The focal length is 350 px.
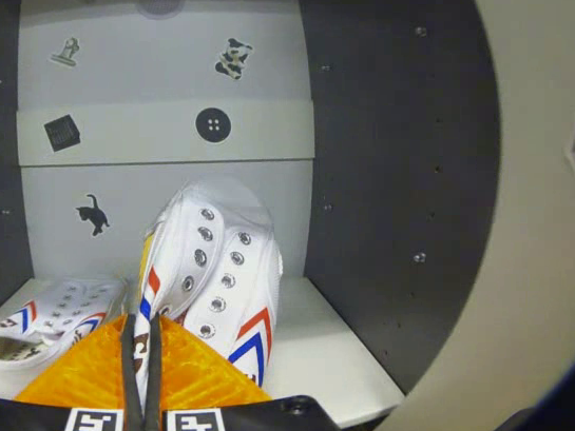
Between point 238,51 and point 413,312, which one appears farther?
point 238,51

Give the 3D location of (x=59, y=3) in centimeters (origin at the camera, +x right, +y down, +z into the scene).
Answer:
(-23.2, -28.0, 25.7)

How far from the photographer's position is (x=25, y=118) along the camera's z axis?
0.28 meters

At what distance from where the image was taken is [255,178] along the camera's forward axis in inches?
14.69

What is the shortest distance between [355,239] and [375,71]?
16.1 centimetres

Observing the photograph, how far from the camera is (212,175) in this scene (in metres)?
0.36

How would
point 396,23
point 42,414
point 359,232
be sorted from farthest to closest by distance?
point 359,232 > point 396,23 > point 42,414

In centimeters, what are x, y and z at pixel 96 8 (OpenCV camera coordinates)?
(-18.8, -26.6, 27.4)

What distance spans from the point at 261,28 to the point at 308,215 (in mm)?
248

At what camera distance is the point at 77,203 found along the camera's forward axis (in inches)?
12.65

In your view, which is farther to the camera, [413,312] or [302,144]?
[302,144]

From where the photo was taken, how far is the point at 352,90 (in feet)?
0.94

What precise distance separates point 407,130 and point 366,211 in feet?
0.29

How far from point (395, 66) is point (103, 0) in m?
0.32

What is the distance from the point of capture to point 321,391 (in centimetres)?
21.8

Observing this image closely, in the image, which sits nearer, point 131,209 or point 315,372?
point 315,372

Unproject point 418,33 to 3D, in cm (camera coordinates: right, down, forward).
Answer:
(10.0, -12.4, 18.6)

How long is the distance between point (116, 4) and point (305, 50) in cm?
22.4

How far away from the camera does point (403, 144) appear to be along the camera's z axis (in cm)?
23.5

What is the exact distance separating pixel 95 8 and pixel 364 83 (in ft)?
0.99

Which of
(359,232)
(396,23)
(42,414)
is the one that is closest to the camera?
(42,414)

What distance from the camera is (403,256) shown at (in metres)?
0.24

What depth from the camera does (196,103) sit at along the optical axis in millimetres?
335
